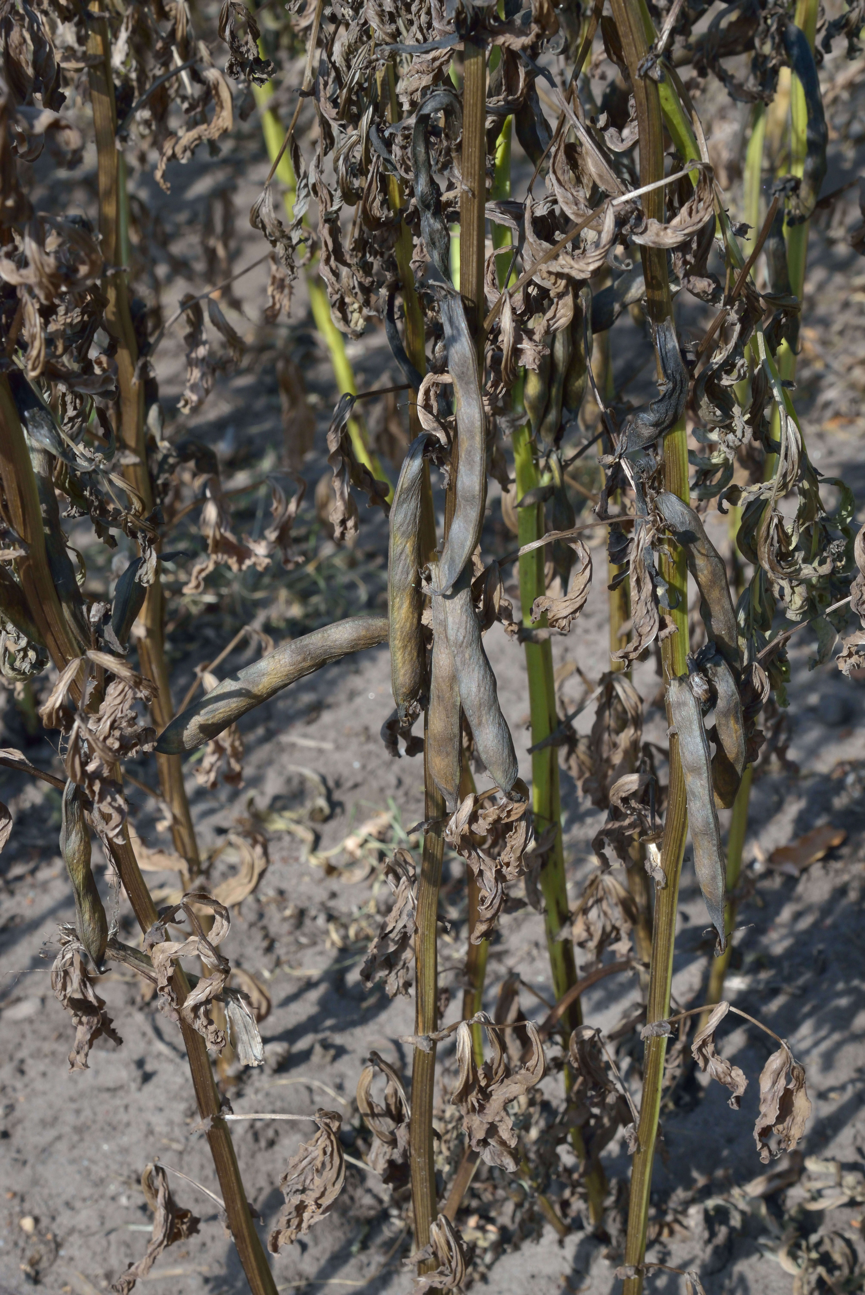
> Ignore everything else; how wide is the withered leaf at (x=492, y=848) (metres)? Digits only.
0.025
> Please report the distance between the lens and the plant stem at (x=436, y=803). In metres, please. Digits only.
0.500
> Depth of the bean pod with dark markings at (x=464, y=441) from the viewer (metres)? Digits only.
0.449
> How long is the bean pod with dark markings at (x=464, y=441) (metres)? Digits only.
0.085
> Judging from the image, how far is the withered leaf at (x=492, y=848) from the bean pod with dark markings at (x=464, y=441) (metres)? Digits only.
0.137
